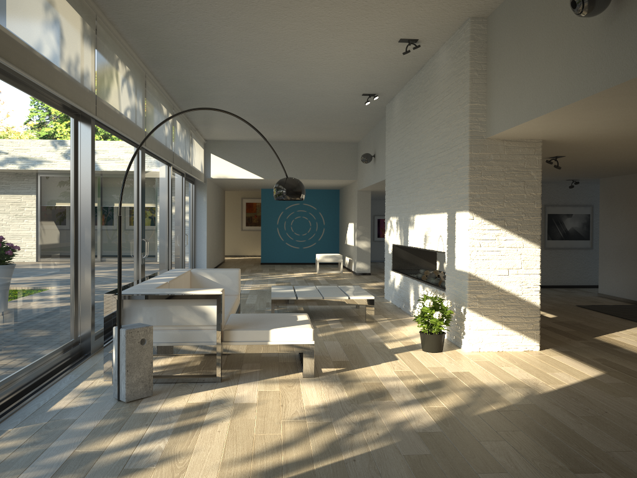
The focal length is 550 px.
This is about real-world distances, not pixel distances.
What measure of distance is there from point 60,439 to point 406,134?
5638mm

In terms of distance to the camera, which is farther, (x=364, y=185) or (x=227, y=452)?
(x=364, y=185)

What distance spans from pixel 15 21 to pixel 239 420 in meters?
2.74

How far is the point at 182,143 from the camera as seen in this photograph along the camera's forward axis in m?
9.44

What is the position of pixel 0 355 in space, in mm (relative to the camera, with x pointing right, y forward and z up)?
(-2009, 3490, -783)

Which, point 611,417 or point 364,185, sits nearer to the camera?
point 611,417

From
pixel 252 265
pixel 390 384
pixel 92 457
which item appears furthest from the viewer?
pixel 252 265

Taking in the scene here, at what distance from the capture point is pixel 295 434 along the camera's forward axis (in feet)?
9.95

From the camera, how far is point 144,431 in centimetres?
307

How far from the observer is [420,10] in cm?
487

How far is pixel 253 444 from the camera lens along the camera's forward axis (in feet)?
9.49

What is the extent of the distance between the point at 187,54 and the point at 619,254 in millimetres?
7035

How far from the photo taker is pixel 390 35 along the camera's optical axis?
18.1 ft

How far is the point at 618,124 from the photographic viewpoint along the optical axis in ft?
14.1

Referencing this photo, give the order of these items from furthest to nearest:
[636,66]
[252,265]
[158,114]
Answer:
[252,265] → [158,114] → [636,66]

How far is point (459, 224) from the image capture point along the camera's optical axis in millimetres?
5264

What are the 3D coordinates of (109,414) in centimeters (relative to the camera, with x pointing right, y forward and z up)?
(-127, 334, -110)

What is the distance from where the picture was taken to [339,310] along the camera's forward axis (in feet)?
24.6

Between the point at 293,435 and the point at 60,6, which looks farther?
the point at 60,6

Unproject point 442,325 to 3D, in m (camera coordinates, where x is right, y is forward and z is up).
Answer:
(1.14, 5.07, -0.86)

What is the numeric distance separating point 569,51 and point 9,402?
4.27m

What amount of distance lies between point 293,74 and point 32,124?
368cm

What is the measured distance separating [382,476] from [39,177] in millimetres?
3178
